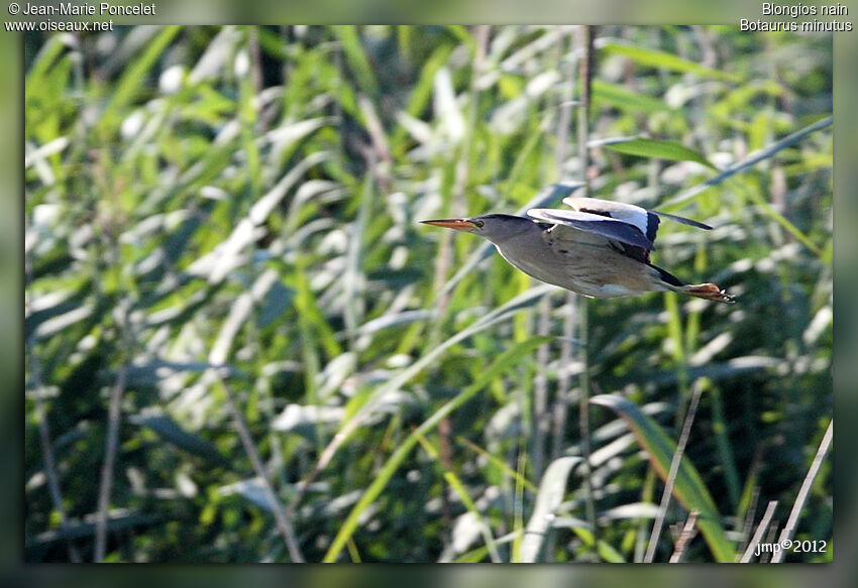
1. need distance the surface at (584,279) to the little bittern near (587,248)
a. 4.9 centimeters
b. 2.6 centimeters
a. 4.9 centimeters
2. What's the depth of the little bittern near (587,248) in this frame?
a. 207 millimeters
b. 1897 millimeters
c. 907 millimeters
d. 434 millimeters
b. 1897 millimeters
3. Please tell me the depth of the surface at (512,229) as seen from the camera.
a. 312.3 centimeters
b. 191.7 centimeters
b. 191.7 centimeters
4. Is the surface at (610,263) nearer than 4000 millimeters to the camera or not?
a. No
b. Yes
b. Yes
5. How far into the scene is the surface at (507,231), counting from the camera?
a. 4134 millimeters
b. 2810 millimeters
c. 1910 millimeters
c. 1910 millimeters
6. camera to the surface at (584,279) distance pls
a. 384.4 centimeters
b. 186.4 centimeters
b. 186.4 centimeters
